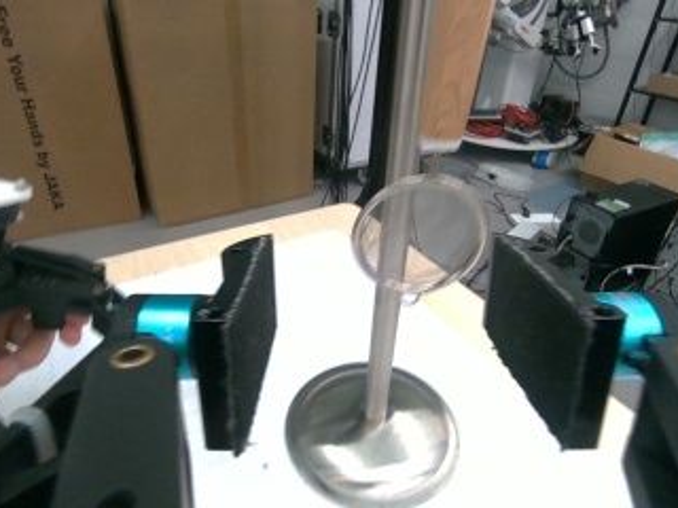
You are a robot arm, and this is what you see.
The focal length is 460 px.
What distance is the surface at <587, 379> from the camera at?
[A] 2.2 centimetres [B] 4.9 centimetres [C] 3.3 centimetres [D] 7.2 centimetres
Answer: D
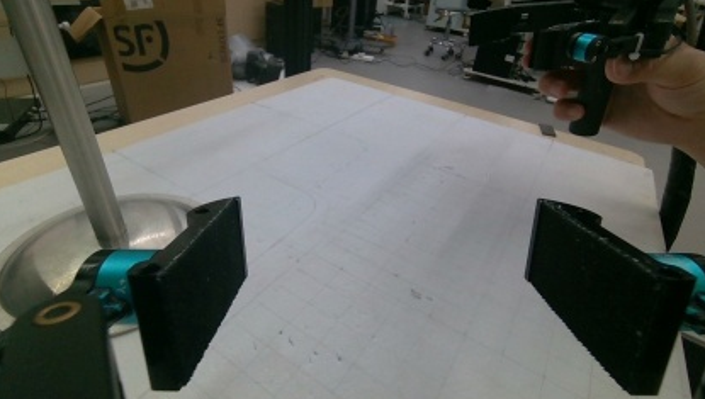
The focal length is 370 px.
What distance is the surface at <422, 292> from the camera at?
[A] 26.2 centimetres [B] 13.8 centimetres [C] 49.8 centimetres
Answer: A
